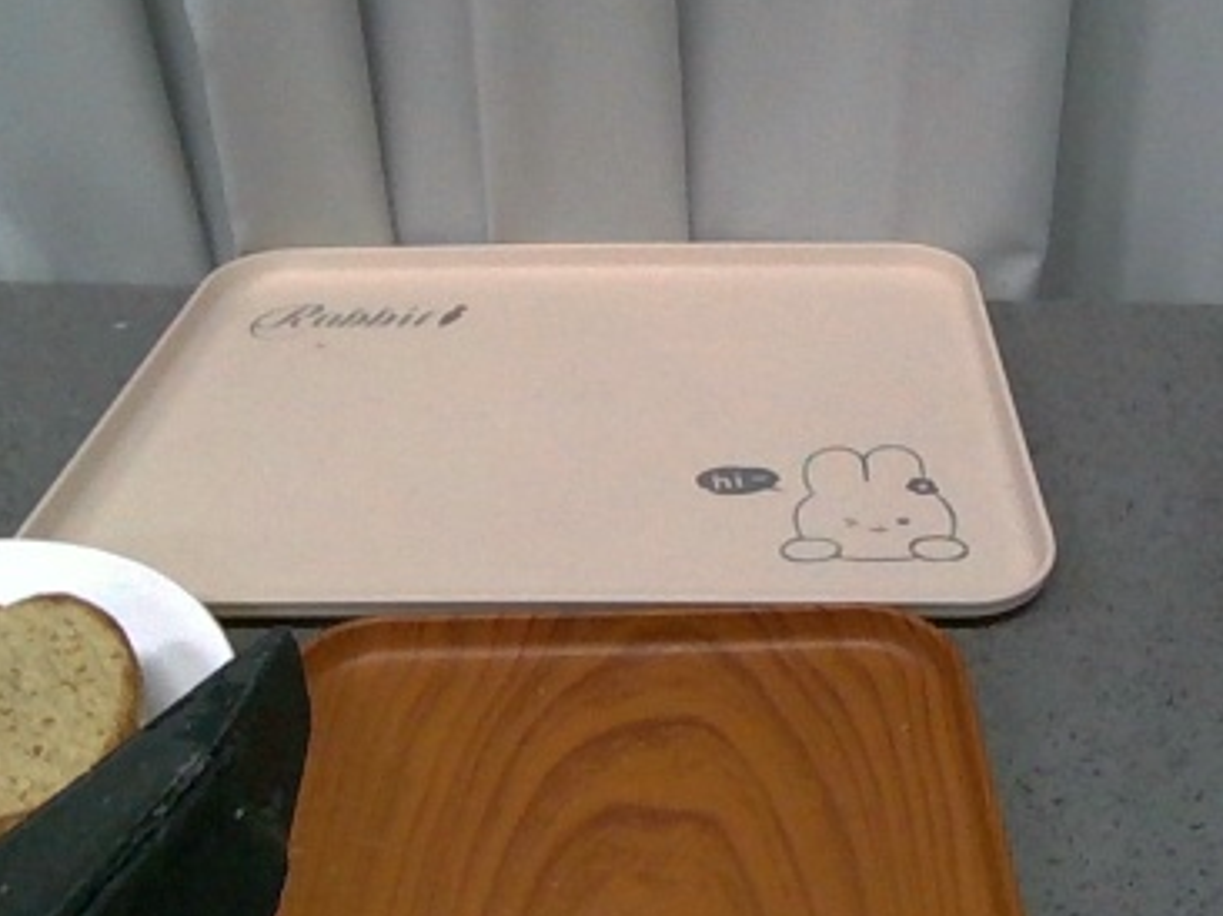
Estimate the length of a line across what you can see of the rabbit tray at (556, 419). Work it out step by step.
Actual size ≈ 38.0 cm
Edge pixels: (95, 431), (1020, 431)
Size in pixels = 1020 - 95 = 925 px
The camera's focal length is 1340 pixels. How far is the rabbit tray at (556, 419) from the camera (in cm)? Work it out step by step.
Depth = focal length · actual size / size in pixels = 1340 · 38.0 / 925 = 55.0 cm
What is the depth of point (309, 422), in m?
0.569
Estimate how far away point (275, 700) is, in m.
0.093
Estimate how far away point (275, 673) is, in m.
0.093
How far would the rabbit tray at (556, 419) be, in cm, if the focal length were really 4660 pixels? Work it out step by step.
Depth = focal length · actual size / size in pixels = 4660 · 38.0 / 925 = 191.4 cm
